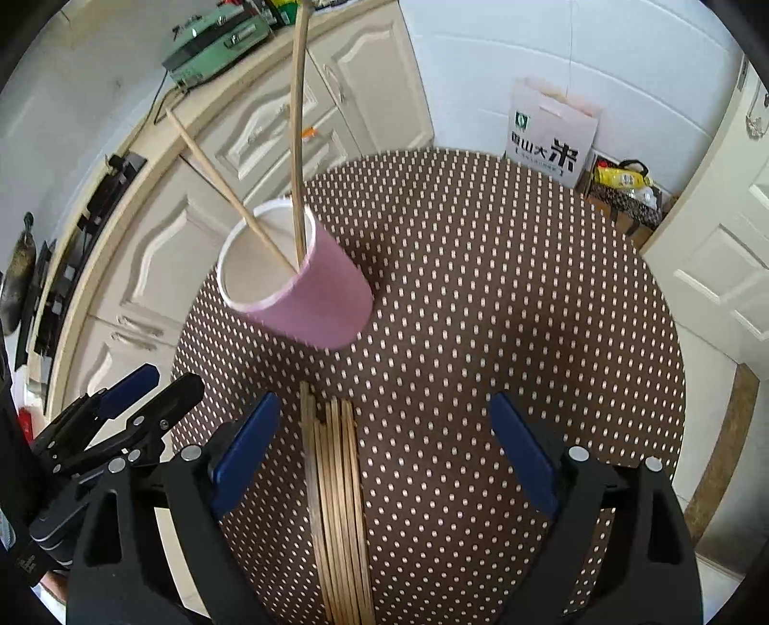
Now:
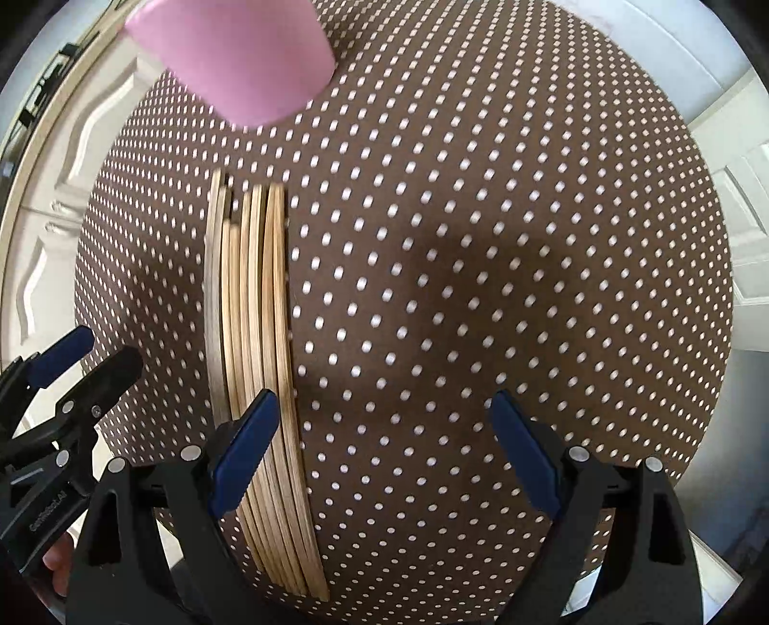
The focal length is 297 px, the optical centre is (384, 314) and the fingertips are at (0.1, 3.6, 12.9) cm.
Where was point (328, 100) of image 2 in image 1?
[375, 321]
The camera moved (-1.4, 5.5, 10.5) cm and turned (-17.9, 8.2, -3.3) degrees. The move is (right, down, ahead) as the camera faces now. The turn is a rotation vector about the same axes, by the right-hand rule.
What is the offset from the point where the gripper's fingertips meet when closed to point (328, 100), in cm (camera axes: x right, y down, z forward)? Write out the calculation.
Match in image 1: (375, 321)
Lens distortion: too large to triangulate
Depth by eye ~ 12.6 cm
Right of the camera ~ -3.0 cm
Down from the camera ~ -11.4 cm
Offset = (right, down, depth) - fingertips = (-3.0, -11.4, 12.6) - (0.1, 3.6, 12.9) = (-3.1, -15.0, -0.3) cm
Between the fingers? no
